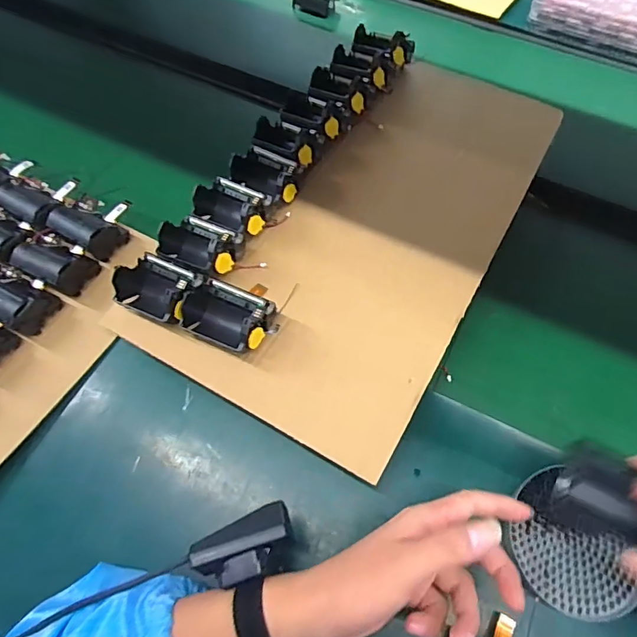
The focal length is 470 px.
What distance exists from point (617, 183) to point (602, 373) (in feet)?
1.18

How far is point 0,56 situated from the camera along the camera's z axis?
0.74 m

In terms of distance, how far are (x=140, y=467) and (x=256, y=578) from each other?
0.19 m

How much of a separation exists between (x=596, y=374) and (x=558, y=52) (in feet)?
1.82

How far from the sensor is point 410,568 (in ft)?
0.94

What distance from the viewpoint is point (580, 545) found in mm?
380

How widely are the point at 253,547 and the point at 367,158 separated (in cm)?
42.1

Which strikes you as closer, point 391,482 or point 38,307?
point 391,482

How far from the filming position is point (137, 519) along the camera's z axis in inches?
17.51

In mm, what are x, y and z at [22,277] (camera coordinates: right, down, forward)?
(-298, -42, 507)

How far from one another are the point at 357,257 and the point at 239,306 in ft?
0.43

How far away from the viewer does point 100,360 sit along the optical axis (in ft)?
1.63

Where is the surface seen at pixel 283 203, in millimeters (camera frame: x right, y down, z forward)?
(-36, -122, 504)

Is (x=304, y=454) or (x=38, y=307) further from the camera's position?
(x=38, y=307)

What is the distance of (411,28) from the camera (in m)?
0.77

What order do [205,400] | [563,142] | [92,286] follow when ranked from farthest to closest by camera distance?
[563,142]
[92,286]
[205,400]

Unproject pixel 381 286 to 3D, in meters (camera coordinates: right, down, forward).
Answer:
(0.064, -0.032, 0.466)

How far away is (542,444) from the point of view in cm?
41.2

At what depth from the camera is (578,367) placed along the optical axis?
0.48 m

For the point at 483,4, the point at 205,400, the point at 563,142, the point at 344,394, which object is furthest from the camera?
the point at 483,4

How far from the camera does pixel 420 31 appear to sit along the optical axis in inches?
30.26

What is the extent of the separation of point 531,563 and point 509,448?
9.3cm

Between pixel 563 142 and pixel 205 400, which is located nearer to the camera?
pixel 205 400
